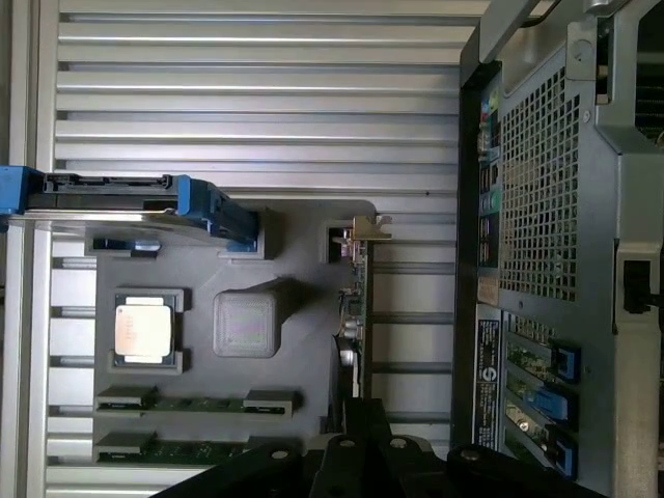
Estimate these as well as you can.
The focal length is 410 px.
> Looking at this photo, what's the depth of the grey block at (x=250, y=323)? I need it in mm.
179 mm
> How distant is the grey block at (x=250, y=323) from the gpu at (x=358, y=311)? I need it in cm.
9.1 cm
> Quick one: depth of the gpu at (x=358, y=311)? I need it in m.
0.253 m
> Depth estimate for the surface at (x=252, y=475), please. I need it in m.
0.091 m
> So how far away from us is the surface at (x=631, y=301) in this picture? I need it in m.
0.151 m
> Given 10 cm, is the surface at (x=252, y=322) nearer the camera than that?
nope
